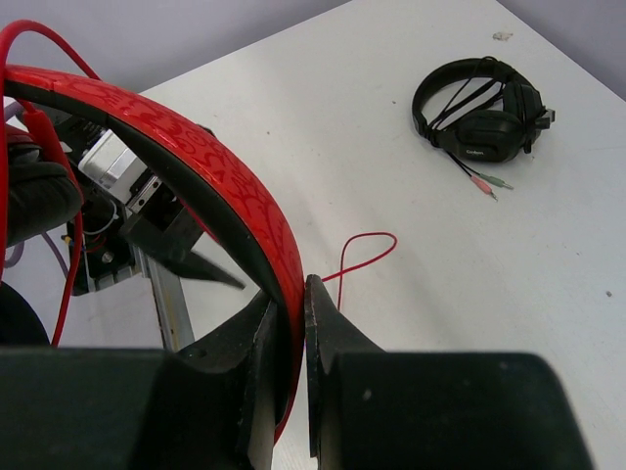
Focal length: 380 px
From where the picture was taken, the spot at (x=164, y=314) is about 52.7 centimetres away.
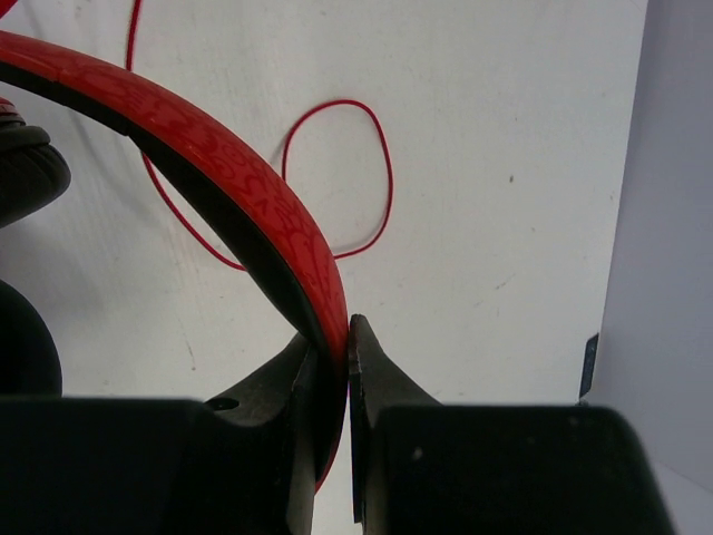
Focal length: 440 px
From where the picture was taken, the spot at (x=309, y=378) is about 10.3 centimetres away.
